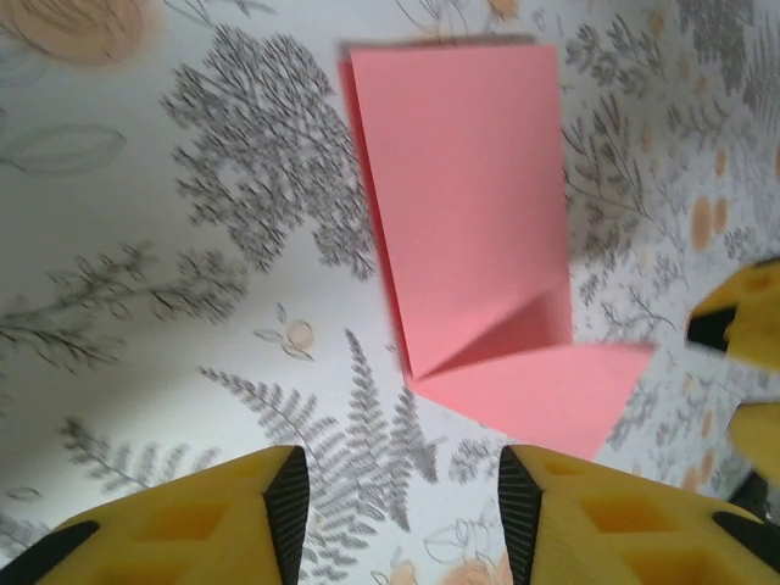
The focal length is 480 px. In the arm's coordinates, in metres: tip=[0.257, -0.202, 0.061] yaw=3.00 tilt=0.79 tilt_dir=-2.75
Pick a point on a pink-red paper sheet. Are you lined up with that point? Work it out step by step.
Pink-red paper sheet: at (469, 207)
Going straight down, the gripper lands at: (284, 408)
Error right in the picture ≈ 0.076 m
Error up in the picture ≈ 0.058 m
Picture right, in the arm's axes = (cos(yaw), sin(yaw)) = (cos(3.00), sin(3.00)) = (-0.990, 0.141)
Picture up, in the arm's axes = (-sin(yaw), cos(yaw)) = (-0.141, -0.990)
Move = error right × picture right + error up × picture up = 0.076 × (-0.990, 0.141) + 0.058 × (-0.141, -0.990) = (-0.083, -0.047) m
Target = tip + move = (0.257, -0.202) + (-0.083, -0.047) = (0.174, -0.249) m
Length of the move = √((-0.083)² + (-0.047)²) = 0.095 m
Lined up (within 0.02 m)? 0.095 ≥ 0.02, so no
